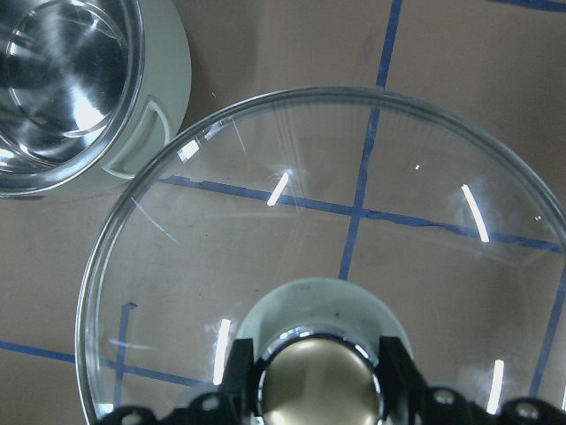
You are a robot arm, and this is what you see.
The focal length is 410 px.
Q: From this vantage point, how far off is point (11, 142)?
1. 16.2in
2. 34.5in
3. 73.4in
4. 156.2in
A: 1. 16.2in
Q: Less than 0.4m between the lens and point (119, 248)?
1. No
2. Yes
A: 2. Yes
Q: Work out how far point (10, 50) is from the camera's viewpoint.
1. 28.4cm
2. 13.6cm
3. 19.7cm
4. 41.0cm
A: 4. 41.0cm
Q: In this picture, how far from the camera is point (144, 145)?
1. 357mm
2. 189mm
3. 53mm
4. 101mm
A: 1. 357mm
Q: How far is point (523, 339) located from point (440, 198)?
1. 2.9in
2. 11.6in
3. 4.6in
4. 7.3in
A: 4. 7.3in
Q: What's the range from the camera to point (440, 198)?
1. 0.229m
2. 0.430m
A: 2. 0.430m
